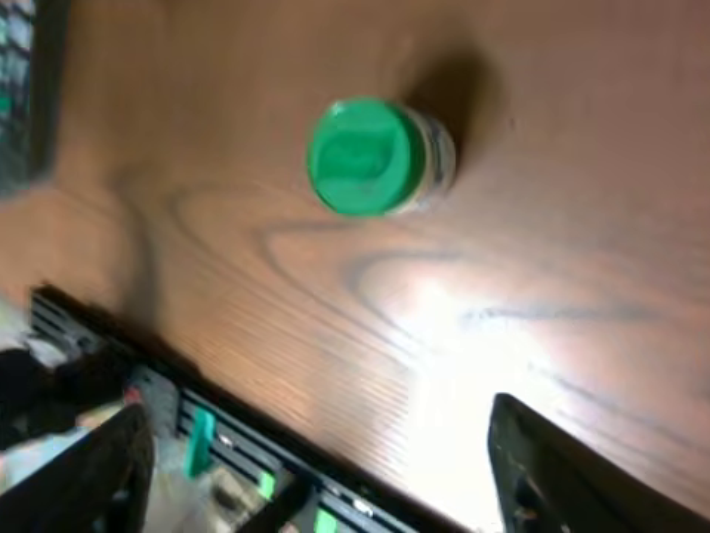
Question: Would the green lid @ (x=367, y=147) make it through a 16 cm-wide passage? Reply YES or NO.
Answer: YES

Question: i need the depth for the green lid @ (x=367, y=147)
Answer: 26.2 cm

